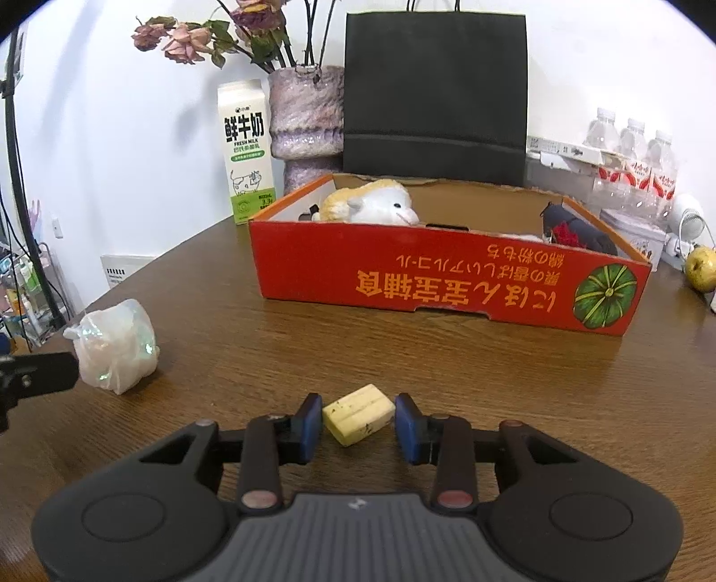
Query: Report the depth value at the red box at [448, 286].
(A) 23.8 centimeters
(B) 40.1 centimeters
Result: (A)
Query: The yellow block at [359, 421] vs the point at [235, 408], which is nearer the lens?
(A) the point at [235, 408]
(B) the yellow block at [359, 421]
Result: (B)
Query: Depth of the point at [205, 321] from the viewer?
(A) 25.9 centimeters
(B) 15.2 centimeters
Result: (A)
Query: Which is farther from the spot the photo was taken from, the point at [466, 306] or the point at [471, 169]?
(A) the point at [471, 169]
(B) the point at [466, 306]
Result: (A)
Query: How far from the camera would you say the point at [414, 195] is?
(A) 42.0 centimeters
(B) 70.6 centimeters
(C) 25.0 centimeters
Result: (A)
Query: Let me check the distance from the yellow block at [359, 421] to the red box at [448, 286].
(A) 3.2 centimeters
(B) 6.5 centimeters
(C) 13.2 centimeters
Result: (C)
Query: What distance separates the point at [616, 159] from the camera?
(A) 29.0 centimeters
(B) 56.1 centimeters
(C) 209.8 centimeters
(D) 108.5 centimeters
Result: (A)
